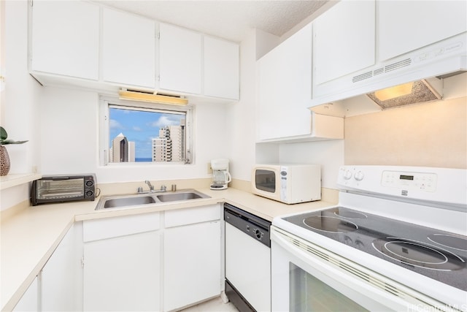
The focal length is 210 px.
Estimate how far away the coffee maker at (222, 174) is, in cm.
235.0
